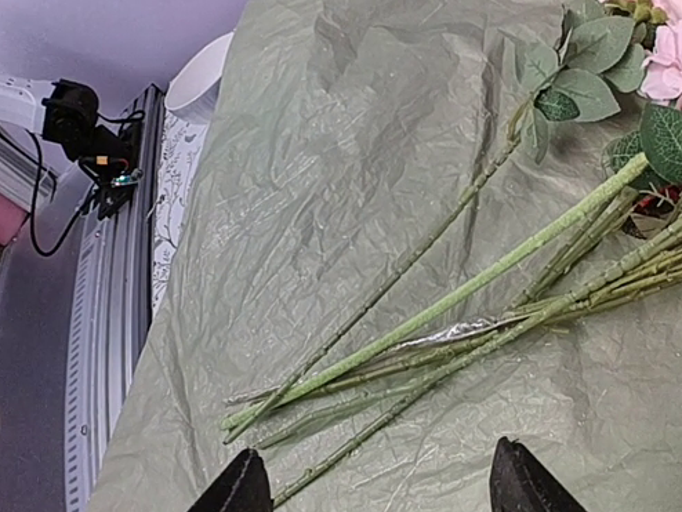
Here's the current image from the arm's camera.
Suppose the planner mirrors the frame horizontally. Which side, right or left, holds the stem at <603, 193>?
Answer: Left
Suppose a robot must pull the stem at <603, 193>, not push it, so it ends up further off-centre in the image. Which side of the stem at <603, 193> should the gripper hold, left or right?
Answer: Right
